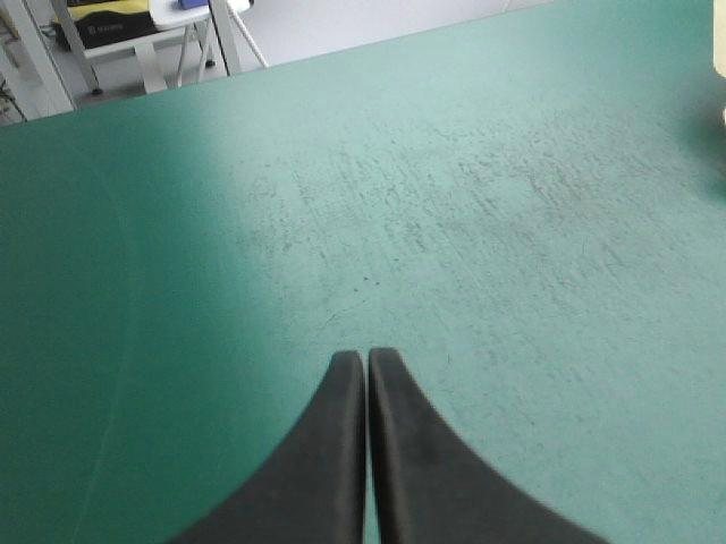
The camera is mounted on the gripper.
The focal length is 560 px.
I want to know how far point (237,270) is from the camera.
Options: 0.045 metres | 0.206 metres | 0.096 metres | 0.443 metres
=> 0.443 metres
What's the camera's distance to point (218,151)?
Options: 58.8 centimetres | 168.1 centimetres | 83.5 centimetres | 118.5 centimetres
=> 58.8 centimetres
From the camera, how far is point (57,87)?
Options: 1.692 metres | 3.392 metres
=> 1.692 metres
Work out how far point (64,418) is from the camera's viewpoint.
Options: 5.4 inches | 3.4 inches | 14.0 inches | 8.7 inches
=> 14.0 inches
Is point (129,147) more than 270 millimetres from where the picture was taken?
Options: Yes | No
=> Yes
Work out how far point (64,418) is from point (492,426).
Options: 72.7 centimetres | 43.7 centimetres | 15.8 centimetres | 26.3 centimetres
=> 26.3 centimetres
